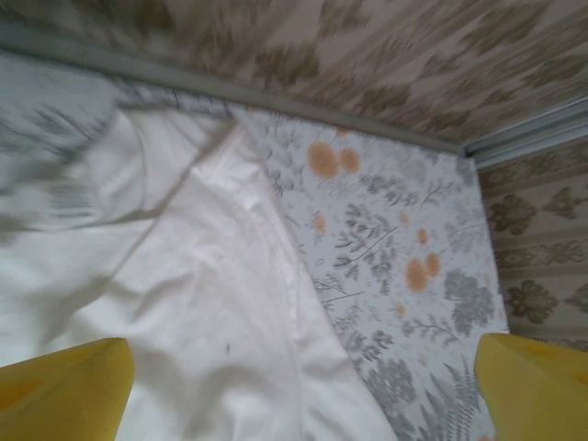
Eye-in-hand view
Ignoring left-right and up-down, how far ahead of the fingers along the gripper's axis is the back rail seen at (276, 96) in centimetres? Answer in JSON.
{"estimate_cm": 30.5}
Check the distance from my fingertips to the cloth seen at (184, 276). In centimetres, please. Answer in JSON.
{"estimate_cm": 18.2}
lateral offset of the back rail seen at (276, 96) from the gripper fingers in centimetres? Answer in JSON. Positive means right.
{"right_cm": -2.4}
